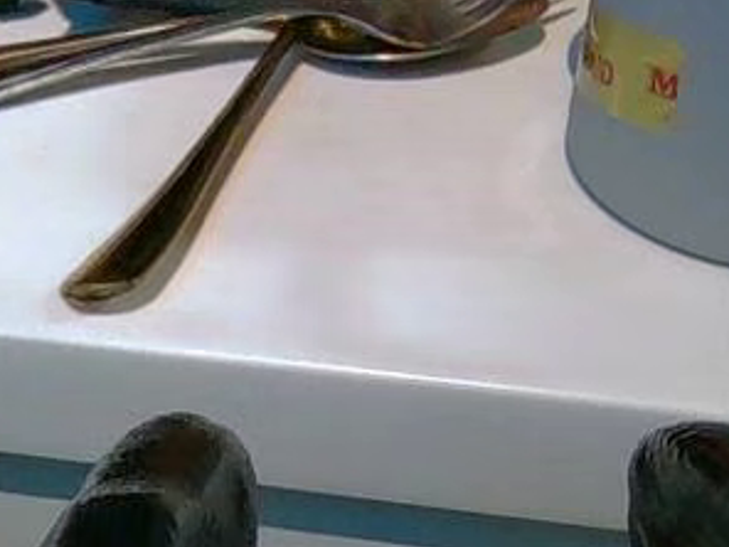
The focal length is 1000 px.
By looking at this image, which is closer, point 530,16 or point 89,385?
point 89,385

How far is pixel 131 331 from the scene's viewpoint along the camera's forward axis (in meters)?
0.179

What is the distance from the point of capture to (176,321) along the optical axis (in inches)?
7.11

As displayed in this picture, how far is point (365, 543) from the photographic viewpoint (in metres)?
0.224

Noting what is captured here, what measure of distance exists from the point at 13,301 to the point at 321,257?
58 mm

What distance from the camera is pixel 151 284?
0.188 meters

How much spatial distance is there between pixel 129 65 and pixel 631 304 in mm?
135

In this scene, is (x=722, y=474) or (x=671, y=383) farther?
(x=671, y=383)

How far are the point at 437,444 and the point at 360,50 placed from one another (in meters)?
0.111

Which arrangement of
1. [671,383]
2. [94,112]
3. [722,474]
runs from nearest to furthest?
[722,474], [671,383], [94,112]

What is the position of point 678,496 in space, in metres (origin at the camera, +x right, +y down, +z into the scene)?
(0.029, 0.021, 0.092)

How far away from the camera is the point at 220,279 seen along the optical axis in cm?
18.9

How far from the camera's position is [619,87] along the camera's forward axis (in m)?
0.189

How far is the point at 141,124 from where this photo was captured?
0.748ft

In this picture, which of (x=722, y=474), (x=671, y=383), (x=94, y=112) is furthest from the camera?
(x=94, y=112)

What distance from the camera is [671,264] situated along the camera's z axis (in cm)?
19.2

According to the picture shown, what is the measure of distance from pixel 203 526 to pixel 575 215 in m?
0.138

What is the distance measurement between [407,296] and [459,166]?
44 mm

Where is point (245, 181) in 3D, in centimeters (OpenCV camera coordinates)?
(-2.5, -1.9, 21.3)

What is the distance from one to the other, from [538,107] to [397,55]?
3.7cm

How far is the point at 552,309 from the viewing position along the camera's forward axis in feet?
0.601

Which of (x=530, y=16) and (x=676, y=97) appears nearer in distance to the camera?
(x=676, y=97)

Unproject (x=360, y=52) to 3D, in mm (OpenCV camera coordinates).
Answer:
(-1, -52, 247)
